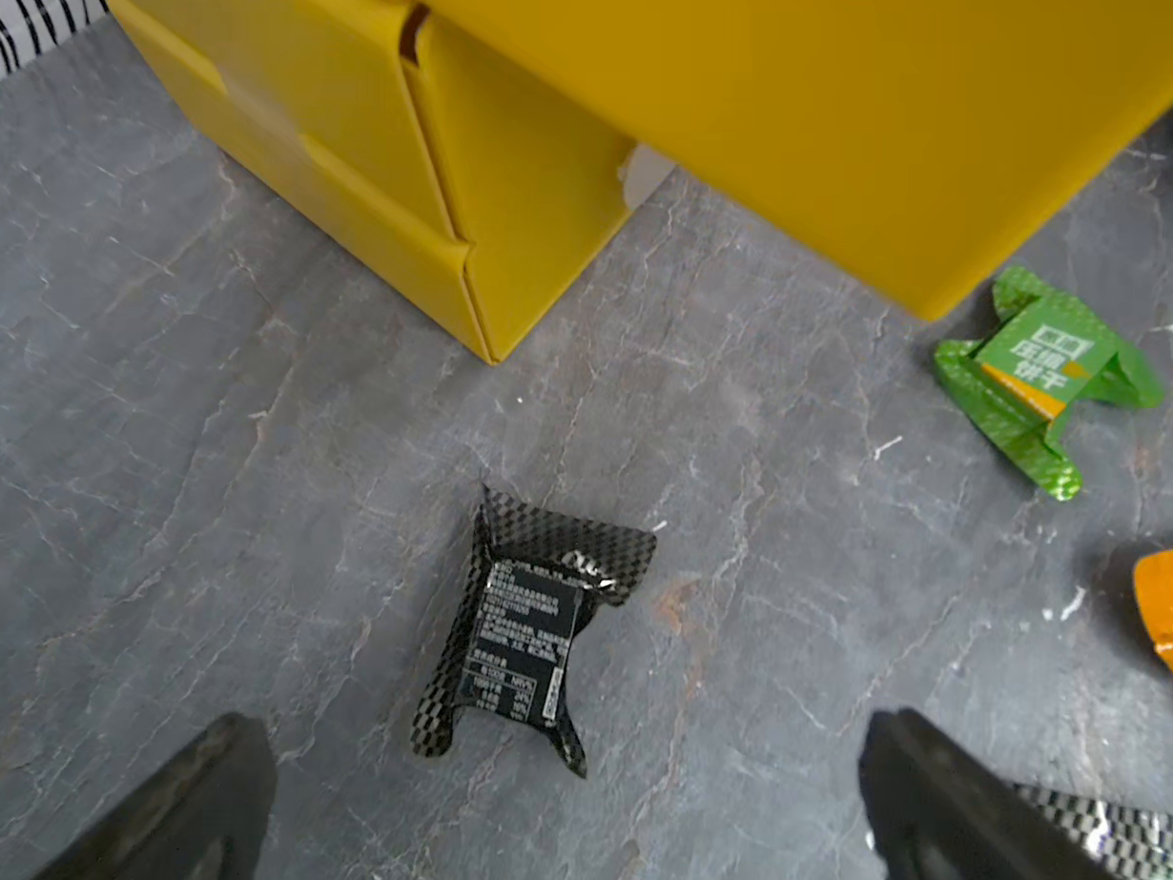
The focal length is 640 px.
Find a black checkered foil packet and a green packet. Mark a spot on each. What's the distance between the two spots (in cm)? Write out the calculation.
Black checkered foil packet: pixel (1151, 849), depth ~ 17.9 cm
Green packet: pixel (1056, 359), depth ~ 23.2 cm
Difference in the image plane ~ 13.0 cm
Depth difference = 23.2 - 17.9 = 5.3 cm
Straight-line distance = sqrt(difference in the image plane**2 + depth difference**2) = sqrt(13.0**2 + 5.3**2) = 14.0 cm
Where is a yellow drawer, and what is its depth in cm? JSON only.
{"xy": [890, 6], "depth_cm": 6.6}
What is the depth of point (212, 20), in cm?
18.5
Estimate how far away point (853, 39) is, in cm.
7.1
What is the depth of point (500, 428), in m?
0.254
